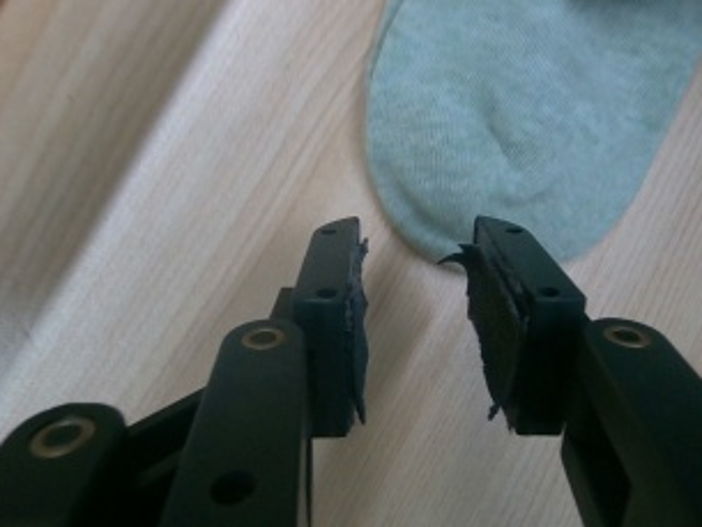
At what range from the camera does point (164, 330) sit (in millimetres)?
122

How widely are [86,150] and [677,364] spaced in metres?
0.13

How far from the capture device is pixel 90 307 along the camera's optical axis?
0.394ft

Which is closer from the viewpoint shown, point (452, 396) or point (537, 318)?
point (537, 318)

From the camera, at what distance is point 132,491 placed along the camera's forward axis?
6.2 centimetres

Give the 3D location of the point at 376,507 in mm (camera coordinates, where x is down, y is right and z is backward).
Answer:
(62, 7, -125)

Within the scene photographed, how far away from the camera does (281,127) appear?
0.411 ft

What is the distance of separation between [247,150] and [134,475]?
0.267 feet

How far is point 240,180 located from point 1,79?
0.06 meters

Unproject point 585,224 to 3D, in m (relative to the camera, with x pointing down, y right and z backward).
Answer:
(-0.011, 0.064, -0.132)

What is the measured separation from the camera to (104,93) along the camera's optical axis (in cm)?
12.2

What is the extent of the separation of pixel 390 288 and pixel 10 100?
0.325 feet

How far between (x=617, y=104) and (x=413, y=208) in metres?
0.07

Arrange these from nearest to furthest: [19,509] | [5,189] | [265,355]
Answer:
[19,509] → [265,355] → [5,189]

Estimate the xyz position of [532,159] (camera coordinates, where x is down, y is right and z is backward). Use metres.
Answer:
(-0.027, 0.048, -0.128)

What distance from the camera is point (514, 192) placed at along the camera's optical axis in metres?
0.12

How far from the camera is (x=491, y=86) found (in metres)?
0.13

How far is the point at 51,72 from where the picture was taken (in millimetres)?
121

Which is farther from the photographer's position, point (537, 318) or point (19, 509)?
point (537, 318)

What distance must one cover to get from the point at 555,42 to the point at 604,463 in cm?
11.1

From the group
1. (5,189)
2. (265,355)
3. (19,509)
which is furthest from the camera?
(5,189)

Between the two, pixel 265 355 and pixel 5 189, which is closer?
pixel 265 355

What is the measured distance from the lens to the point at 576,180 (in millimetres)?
132
